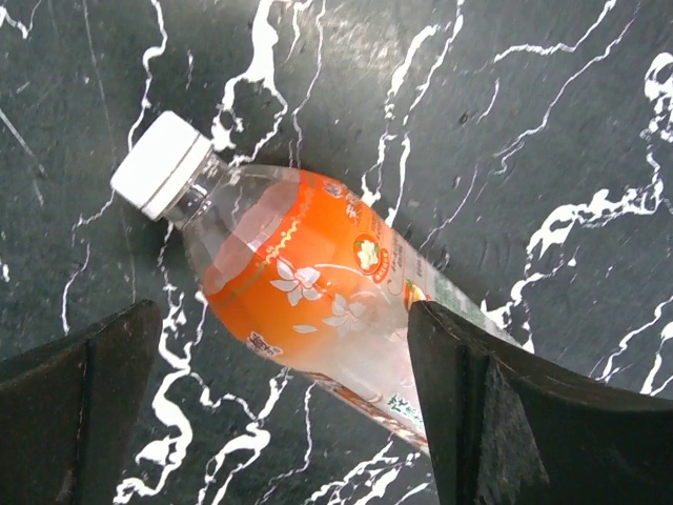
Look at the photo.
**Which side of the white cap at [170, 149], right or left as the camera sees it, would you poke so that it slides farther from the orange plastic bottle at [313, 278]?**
right

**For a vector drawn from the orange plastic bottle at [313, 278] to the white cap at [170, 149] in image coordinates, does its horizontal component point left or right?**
left

